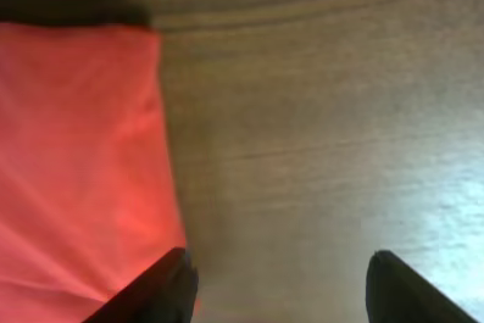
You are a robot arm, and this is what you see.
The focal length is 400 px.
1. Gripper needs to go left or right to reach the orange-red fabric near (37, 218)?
Left for the orange-red fabric near (37, 218).
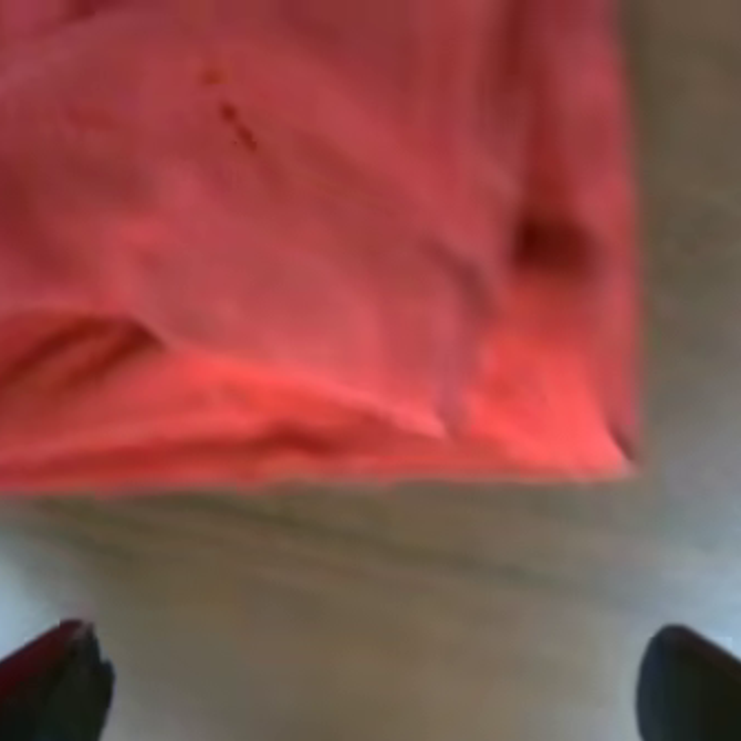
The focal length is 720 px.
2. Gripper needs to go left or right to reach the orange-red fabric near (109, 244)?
Left for the orange-red fabric near (109, 244).
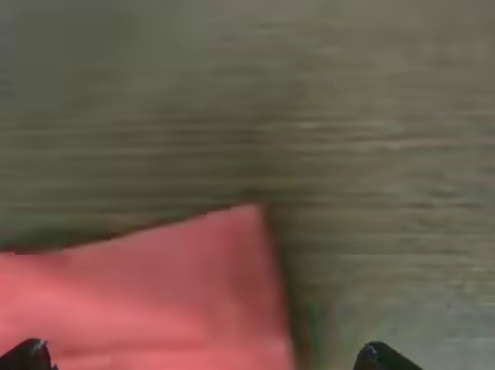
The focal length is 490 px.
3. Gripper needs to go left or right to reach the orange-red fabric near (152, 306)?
Left for the orange-red fabric near (152, 306).
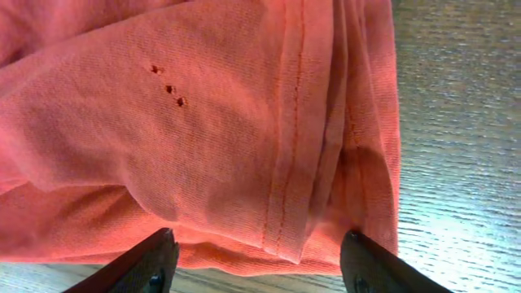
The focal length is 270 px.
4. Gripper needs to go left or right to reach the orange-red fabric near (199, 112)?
Left for the orange-red fabric near (199, 112).
